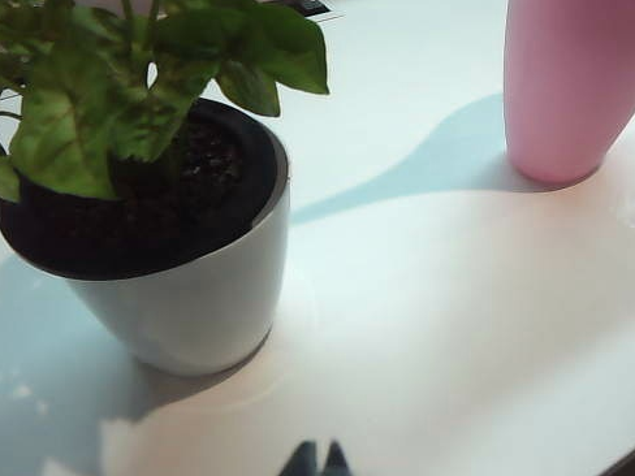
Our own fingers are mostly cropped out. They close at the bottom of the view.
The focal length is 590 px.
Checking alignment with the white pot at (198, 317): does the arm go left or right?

left

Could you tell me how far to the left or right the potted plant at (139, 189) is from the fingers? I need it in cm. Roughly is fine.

11 to the left

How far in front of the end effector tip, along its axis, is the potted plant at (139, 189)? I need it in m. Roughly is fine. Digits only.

0.20

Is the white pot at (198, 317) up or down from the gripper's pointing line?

down

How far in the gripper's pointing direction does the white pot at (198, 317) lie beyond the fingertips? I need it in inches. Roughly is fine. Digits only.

7

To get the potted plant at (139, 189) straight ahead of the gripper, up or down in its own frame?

down

